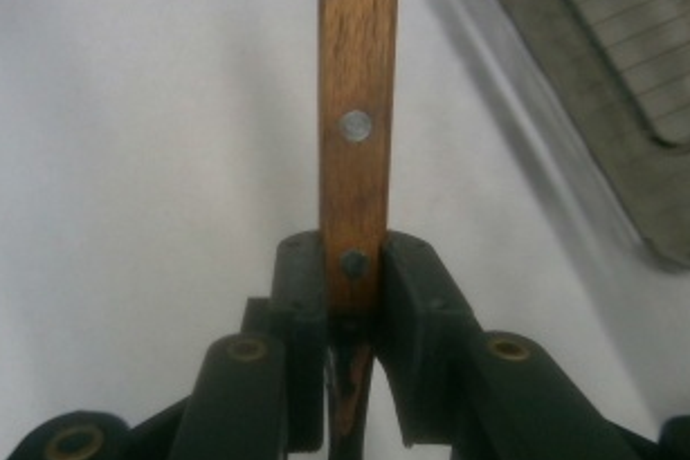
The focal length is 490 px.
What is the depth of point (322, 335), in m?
0.07
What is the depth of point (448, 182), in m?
0.17
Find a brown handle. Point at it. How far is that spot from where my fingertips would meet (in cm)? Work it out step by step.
Where the fingertips would meet: pixel (345, 266), depth ≈ 11.2 cm
Brown handle: pixel (362, 153), depth ≈ 8.1 cm
Forward = object depth - fingertip depth = 8.1 - 11.2 = -3.1 cm
Right of the fingertips ≈ 0.0 cm
Down from the fingertips ≈ -2.0 cm
Total distance = sqrt(forward^2 + right^2 + down^2) = sqrt((-3.1)^2 + 0.0^2 + (-2.0)^2) = 3.7 cm
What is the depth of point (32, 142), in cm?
18.6
